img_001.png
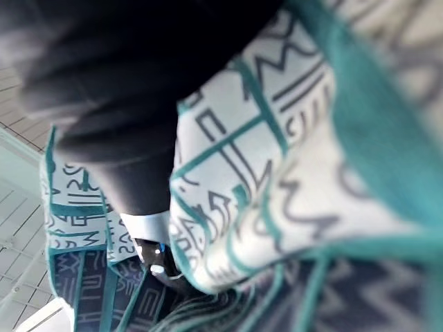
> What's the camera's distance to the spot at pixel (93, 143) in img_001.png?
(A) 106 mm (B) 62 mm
B
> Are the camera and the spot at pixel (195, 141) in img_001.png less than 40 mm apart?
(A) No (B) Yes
A
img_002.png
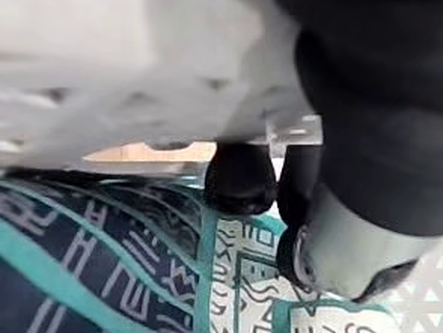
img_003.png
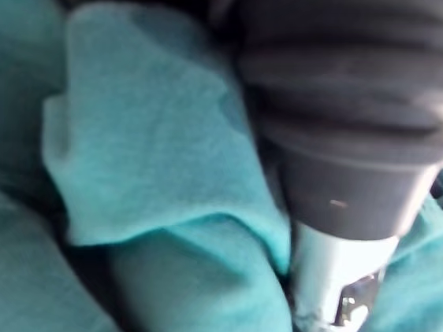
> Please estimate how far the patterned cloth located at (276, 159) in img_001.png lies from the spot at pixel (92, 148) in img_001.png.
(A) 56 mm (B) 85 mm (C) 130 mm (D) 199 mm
A
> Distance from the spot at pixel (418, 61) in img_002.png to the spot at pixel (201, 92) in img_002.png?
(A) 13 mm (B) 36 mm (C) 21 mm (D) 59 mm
B
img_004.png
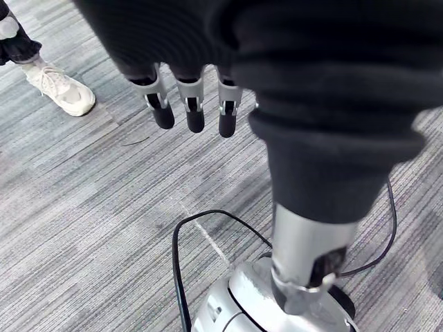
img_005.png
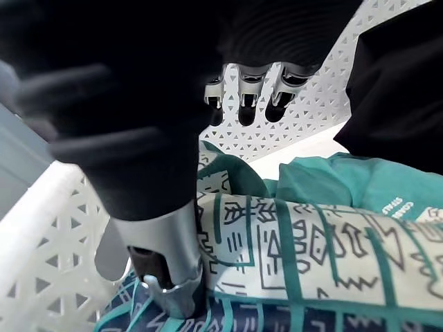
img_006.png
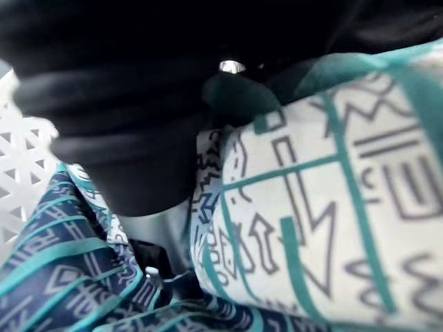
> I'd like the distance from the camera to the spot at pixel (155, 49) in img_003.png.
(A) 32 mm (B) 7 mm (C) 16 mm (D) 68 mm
D
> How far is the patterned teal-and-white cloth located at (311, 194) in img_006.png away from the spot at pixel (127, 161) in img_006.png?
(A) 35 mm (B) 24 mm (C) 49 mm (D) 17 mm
C
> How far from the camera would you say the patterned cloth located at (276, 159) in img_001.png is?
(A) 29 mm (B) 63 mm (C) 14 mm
B
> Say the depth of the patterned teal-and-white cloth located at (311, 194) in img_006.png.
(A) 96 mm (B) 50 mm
B
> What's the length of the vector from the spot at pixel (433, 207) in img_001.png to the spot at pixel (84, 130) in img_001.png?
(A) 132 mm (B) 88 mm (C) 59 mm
B
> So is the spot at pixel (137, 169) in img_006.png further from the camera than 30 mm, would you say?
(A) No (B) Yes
B
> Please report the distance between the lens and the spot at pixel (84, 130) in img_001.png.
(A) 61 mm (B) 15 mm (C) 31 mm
A
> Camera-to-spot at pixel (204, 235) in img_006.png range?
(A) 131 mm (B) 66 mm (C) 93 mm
B
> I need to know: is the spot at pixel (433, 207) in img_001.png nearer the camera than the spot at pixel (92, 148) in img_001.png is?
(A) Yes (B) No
A
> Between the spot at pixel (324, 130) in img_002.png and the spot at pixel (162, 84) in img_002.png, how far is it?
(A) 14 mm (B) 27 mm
B
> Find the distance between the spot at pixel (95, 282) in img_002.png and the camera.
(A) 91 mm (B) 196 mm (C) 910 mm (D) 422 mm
A
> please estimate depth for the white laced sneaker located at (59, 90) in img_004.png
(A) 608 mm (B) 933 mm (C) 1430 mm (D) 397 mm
A
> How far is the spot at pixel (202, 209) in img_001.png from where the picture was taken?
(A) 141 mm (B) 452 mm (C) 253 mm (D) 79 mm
D
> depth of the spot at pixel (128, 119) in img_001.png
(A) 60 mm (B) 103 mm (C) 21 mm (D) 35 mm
A
